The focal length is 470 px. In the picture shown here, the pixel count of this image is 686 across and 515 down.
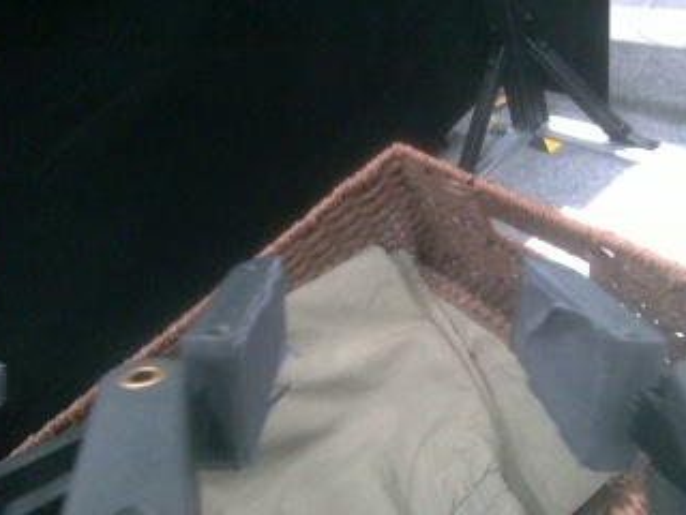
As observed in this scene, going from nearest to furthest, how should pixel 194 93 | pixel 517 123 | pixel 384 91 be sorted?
1. pixel 194 93
2. pixel 384 91
3. pixel 517 123

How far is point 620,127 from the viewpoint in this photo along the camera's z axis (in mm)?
1228

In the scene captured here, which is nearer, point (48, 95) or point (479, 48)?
point (48, 95)

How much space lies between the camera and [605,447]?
7.2 cm

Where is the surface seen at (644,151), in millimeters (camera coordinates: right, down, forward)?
(809, -285, 1218)

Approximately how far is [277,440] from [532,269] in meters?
0.295

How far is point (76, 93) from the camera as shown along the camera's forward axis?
810mm

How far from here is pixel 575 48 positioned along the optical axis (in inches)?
46.16

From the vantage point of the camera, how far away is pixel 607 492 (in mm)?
249

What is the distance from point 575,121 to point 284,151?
2.950ft

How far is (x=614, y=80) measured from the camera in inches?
56.88

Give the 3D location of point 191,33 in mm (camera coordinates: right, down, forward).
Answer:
(-279, -415, 868)

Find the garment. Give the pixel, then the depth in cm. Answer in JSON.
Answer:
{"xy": [386, 408], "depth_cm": 33.5}

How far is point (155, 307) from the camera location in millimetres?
1040

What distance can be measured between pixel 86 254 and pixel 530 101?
122.9 centimetres

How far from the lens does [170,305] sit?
105.8cm

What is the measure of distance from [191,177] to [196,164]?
0.028 m
